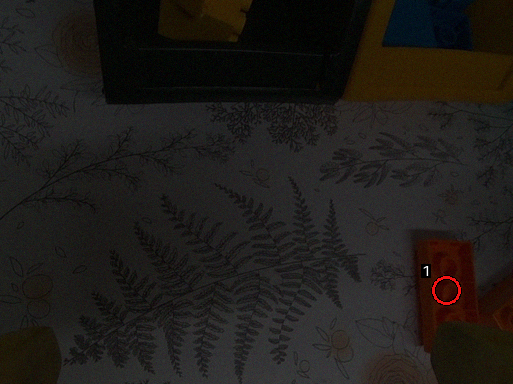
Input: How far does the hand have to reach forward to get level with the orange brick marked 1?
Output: 107 mm.
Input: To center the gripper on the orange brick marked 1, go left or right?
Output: Right.
